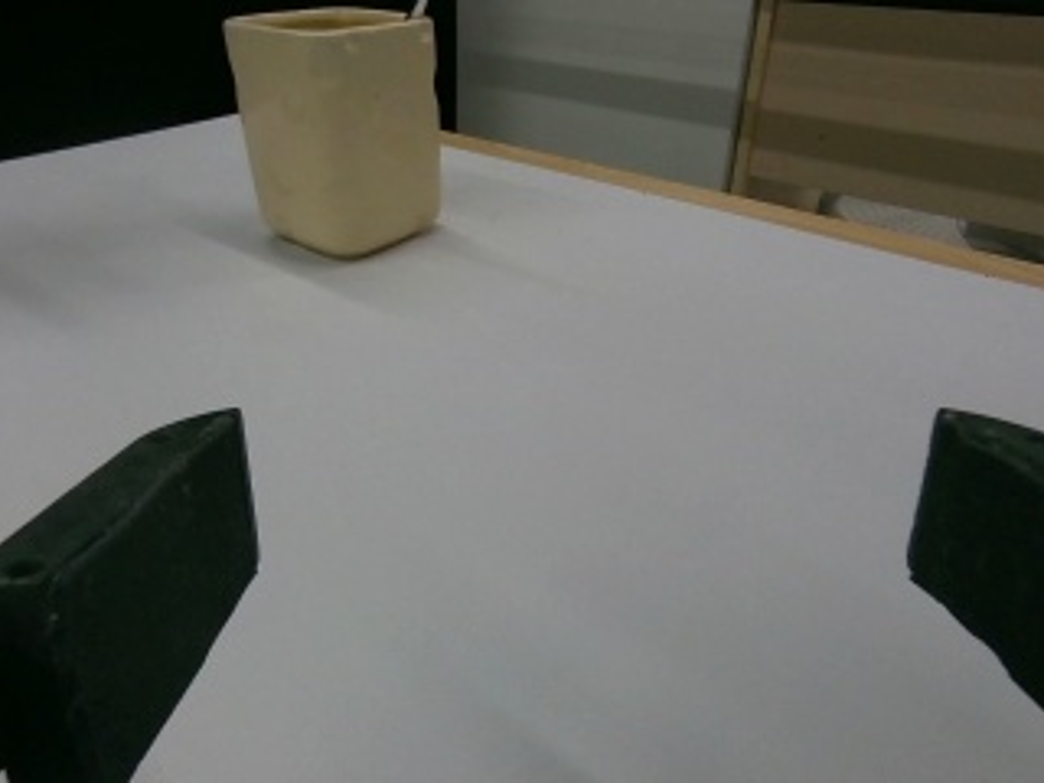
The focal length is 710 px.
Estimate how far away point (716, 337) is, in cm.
30.4
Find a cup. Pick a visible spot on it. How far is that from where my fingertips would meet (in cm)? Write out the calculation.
Where the fingertips would meet: at (573, 432), depth ≈ 11.2 cm
Cup: at (334, 66), depth ≈ 31.4 cm
Forward = object depth − fingertip depth = 31.4 − 11.2 = 20.2 cm
Right of the fingertips ≈ -9.0 cm
Down from the fingertips ≈ -15.1 cm
Distance = √(forward² + right² + down²) = √(20.2² + (-9.0)² + (-15.1)²) = 26.8 cm
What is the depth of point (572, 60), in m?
1.595
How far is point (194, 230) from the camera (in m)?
0.407
